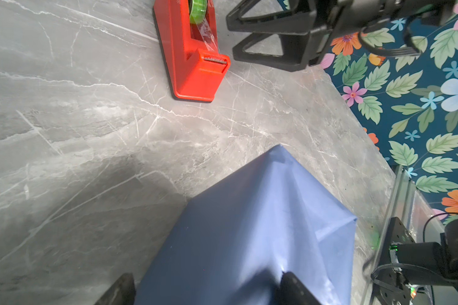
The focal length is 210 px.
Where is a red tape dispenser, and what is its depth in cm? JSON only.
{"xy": [198, 66], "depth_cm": 23.4}
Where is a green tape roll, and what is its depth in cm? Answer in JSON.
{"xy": [198, 9], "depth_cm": 25.3}
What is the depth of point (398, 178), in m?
0.545
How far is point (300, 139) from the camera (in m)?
0.388
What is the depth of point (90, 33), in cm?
24.7
